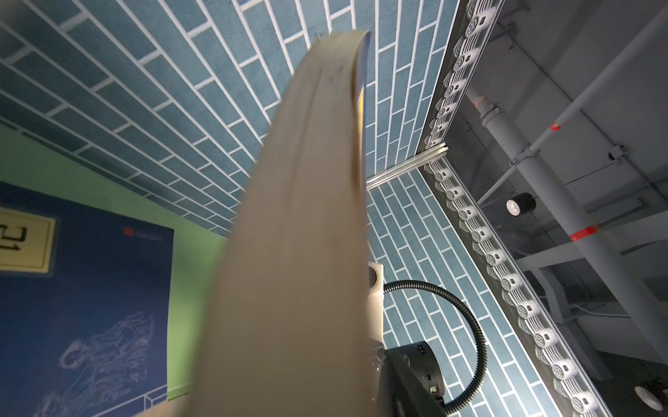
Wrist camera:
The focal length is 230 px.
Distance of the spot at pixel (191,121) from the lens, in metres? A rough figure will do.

0.44m

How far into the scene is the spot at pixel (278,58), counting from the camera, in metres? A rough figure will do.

0.40m

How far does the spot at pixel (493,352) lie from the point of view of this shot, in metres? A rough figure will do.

0.69m

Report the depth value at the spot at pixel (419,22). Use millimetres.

444mm

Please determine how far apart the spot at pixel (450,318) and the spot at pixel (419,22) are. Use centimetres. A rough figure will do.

73cm

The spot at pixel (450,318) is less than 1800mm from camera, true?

yep

